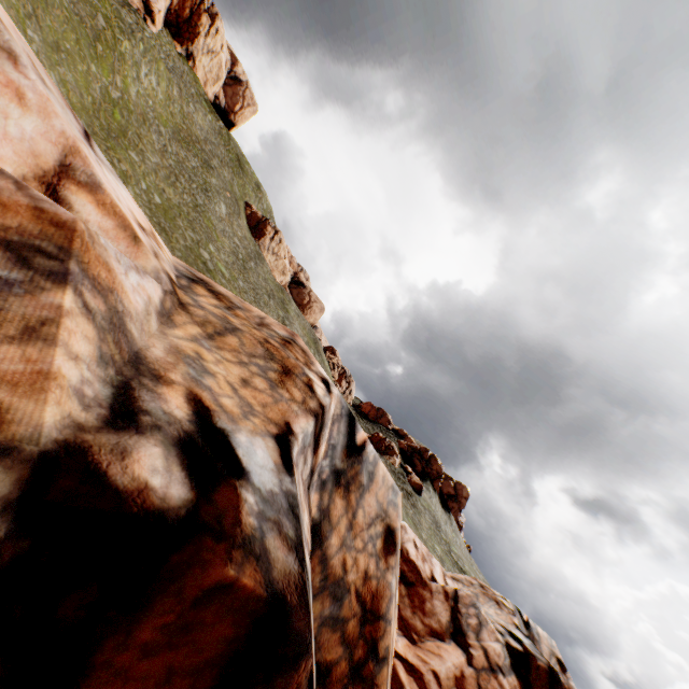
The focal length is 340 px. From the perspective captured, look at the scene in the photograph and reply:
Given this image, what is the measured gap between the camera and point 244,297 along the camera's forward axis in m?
35.9

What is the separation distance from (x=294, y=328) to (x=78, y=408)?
4589 centimetres

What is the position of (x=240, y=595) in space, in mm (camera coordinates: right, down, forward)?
(-737, 1784, 2445)

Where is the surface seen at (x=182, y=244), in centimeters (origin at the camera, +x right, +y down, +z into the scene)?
(-1337, -822, 2842)

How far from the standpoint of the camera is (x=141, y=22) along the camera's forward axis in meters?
51.1

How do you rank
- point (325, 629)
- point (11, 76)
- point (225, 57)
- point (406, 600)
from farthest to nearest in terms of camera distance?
1. point (225, 57)
2. point (406, 600)
3. point (325, 629)
4. point (11, 76)

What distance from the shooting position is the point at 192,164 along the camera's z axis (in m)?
42.5

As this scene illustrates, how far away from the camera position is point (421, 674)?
9.49m

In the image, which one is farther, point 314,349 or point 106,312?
point 314,349

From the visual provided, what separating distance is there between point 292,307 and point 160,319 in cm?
5378

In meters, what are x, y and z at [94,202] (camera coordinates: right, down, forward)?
(-2.56, -1.45, 3.52)

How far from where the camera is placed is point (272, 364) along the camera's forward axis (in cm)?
489

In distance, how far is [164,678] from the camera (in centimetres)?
213

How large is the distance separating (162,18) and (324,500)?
78.7 m

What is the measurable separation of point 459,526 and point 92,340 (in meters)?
80.1

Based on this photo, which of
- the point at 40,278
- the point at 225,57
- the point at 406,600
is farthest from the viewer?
the point at 225,57

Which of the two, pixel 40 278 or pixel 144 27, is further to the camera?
pixel 144 27

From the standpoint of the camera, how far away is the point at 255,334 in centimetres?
525

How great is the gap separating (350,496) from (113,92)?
36.1 metres

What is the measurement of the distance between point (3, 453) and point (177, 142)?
48197 mm

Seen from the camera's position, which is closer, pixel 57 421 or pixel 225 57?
pixel 57 421

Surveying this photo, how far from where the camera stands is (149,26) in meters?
52.6

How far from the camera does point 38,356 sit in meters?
2.11
